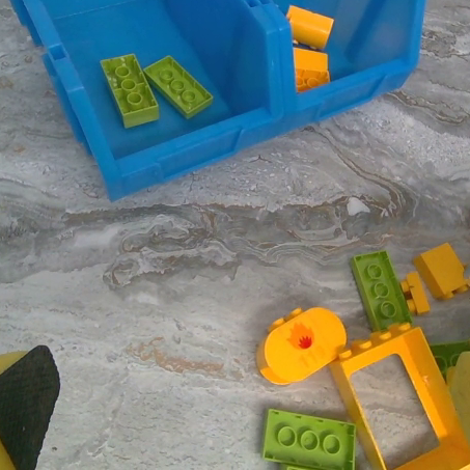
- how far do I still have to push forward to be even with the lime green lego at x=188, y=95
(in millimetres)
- 323 millimetres along the approach axis.
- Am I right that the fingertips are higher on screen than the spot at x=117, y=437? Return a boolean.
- True.
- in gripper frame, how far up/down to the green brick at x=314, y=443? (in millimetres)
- The gripper should go 188 millimetres down.
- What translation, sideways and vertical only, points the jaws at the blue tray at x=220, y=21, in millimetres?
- Shift it 25 millimetres left and 77 millimetres up.
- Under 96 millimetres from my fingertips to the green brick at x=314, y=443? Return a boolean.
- False
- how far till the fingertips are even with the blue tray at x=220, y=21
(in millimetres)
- I'd say 304 millimetres.
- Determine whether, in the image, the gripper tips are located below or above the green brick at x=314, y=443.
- The gripper tips appear above the green brick at x=314, y=443 in the image.
